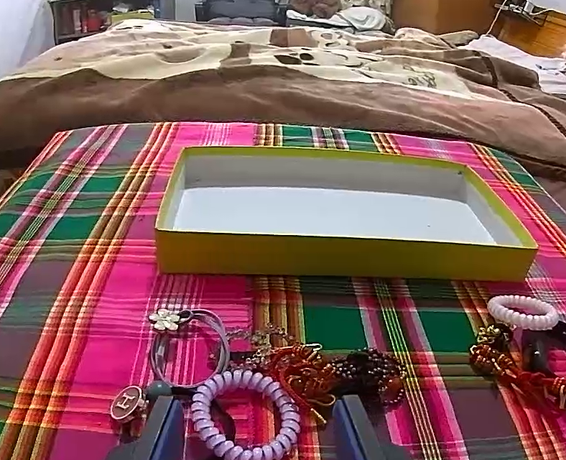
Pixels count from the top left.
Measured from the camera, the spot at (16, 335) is 9.0 inches away.
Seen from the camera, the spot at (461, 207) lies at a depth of 16.1 inches.
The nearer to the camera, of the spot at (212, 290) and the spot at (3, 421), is the spot at (3, 421).
